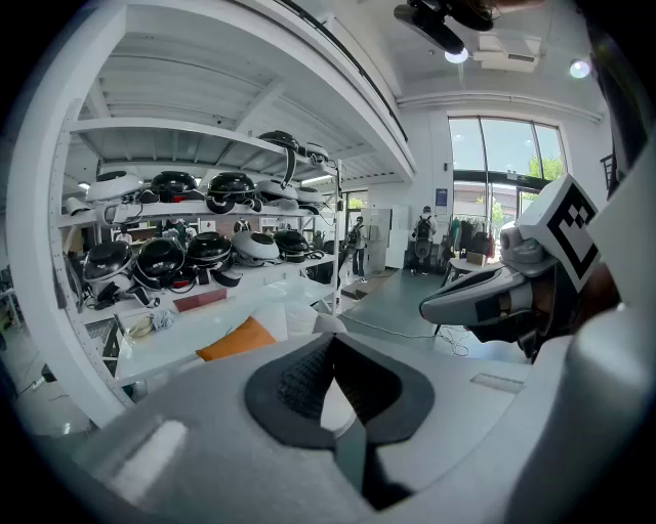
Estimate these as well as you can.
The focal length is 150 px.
* **the point at (446, 241) depth value (centimeters):** 314
* **pixel of the pillow:** (239, 339)
* **distance camera to the point at (394, 173) (centimeters):** 357
